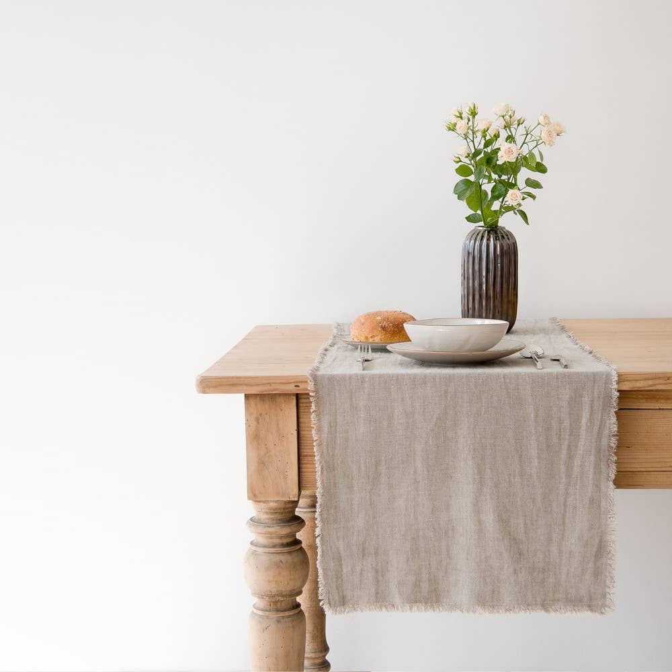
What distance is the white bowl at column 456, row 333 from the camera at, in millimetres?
2023 millimetres from the camera.

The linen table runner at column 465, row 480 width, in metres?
Something like 0.460 metres.

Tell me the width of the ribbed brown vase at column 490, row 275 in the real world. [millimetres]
The ribbed brown vase at column 490, row 275: about 101 millimetres.

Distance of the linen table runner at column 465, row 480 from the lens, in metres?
Approximately 1.976 metres.

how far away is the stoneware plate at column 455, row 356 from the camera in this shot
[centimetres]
It's roughly 200.6 centimetres from the lens.

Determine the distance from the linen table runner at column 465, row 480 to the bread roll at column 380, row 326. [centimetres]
It's about 34.7 centimetres.

